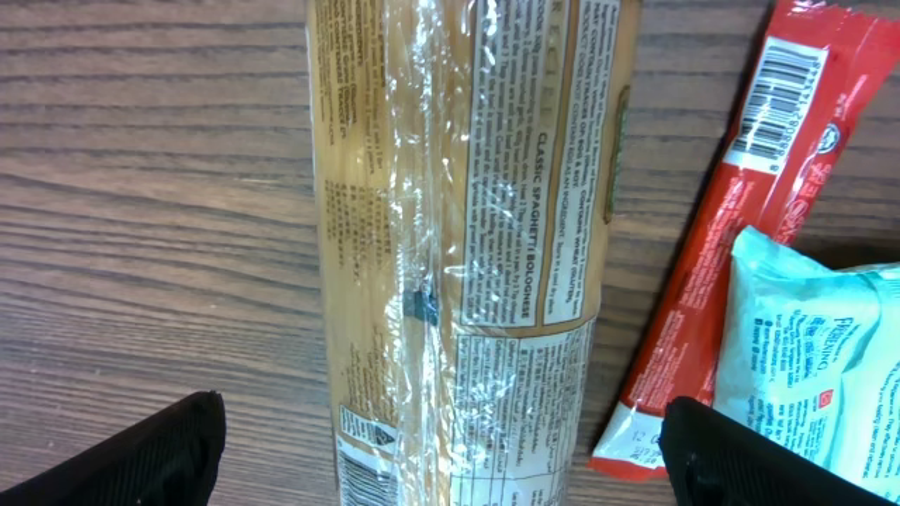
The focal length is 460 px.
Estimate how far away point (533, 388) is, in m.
0.122
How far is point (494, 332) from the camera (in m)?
0.116
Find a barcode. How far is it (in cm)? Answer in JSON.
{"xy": [792, 62], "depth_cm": 11.4}
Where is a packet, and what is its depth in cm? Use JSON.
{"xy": [830, 54], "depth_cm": 11.3}
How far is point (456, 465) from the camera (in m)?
0.131
